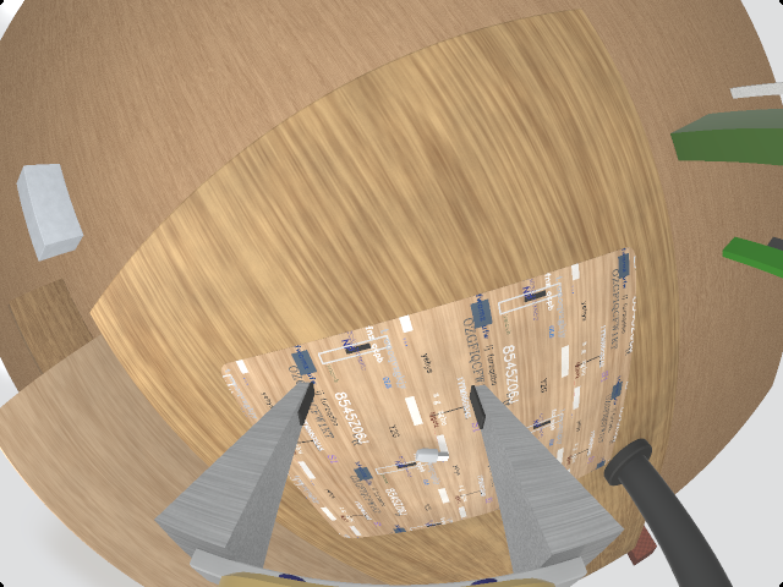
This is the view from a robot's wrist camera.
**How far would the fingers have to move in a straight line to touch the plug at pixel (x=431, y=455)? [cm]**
20.0

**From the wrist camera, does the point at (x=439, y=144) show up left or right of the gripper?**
right

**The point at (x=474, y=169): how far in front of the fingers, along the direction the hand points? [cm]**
12.2

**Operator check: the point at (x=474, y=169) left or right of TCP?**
right

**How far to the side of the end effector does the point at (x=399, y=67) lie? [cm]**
right: 0.4

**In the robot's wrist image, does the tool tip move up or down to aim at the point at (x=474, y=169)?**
up

